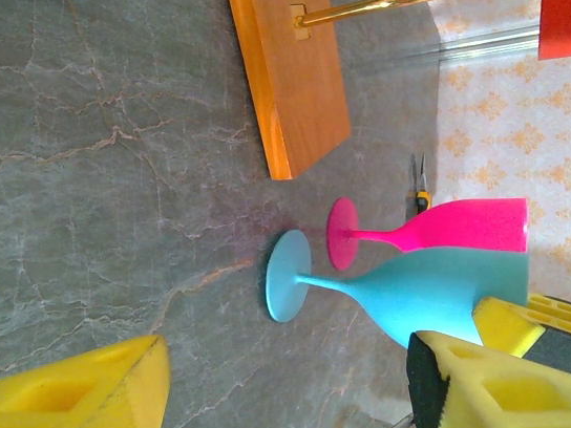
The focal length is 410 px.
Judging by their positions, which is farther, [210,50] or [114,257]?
[210,50]

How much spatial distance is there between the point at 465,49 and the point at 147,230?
831 mm

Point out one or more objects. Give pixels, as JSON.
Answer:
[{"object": "pink wine glass", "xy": [459, 226]}]

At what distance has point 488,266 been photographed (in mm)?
235

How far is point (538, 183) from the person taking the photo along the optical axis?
0.739 metres

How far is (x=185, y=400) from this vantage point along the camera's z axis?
0.806 feet

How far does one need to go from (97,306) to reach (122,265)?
2.2 centimetres

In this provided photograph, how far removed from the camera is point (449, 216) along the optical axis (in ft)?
1.161

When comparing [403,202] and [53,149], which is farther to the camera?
[403,202]

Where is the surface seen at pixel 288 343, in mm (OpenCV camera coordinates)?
(2, 107, 345)

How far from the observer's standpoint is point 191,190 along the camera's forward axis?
24.5cm

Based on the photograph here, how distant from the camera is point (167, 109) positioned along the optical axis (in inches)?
8.95

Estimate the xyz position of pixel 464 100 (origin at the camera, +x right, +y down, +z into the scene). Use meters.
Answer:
(0.367, -0.234, 0.835)

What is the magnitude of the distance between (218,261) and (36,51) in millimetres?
153

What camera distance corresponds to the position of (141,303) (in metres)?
0.216

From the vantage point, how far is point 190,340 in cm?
24.8

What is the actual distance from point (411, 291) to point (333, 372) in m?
0.205

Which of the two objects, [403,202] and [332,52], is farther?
[403,202]
